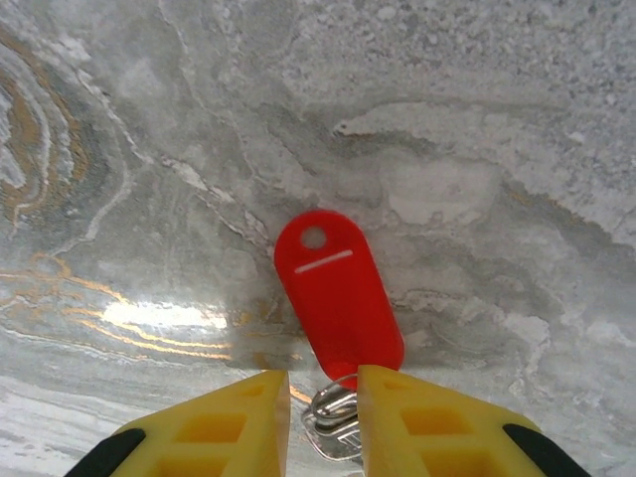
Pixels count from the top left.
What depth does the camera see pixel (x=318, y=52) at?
7.8 centimeters
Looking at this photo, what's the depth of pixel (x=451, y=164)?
8.5 centimeters
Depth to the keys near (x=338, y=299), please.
9.1 centimeters
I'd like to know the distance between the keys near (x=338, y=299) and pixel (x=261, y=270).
2.0 centimeters
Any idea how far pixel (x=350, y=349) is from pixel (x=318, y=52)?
6.8 centimeters
